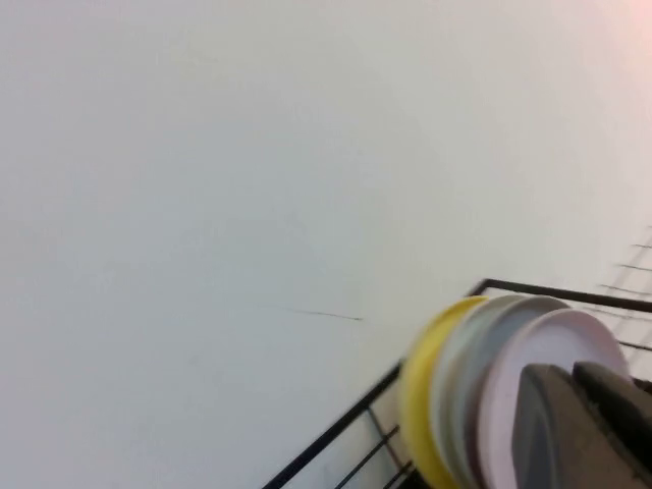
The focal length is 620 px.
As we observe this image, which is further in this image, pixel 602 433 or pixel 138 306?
pixel 138 306

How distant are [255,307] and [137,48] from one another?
0.707ft

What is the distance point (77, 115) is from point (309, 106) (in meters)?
0.193

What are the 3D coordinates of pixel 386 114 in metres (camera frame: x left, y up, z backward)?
(-0.055, 0.129, -0.590)

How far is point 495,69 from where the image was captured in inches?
27.04

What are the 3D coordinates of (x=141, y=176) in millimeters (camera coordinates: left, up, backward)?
(133, 52, -442)

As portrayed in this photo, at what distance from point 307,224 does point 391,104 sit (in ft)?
0.497

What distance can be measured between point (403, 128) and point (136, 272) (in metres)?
0.297

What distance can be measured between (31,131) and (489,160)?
1.547 feet

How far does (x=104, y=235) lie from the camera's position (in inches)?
16.94

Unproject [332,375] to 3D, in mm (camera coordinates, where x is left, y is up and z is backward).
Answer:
(-4, -115, -567)

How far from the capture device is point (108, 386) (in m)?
0.442

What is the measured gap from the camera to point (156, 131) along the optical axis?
44.8 cm

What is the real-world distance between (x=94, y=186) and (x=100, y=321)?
93 millimetres

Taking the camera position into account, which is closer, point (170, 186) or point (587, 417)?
point (587, 417)

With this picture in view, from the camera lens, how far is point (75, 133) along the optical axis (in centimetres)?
41.4

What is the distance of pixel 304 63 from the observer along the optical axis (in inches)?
20.77

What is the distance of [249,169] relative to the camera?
497 mm

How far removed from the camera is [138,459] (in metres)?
0.461

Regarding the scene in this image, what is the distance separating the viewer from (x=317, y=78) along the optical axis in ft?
1.760
